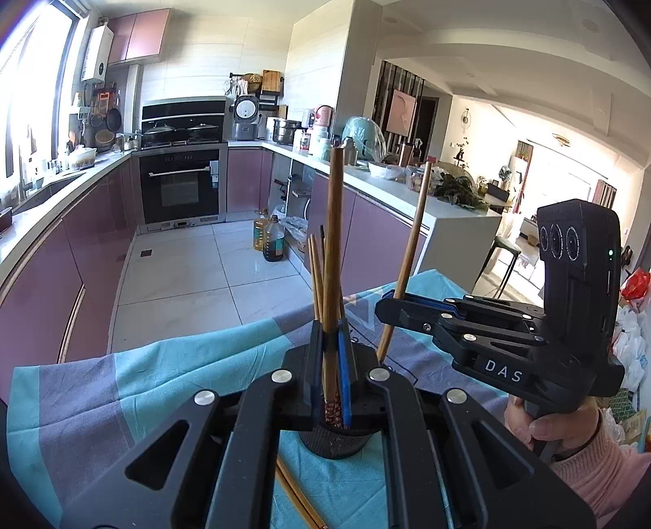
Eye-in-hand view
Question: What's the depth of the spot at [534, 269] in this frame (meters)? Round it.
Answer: 3.06 m

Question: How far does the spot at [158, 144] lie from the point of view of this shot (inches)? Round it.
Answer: 65 in

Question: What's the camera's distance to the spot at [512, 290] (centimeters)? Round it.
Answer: 271 cm

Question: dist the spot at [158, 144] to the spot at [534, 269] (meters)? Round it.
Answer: 5.19 m

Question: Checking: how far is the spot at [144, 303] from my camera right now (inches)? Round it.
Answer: 48 in

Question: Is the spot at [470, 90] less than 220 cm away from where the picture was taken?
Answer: No

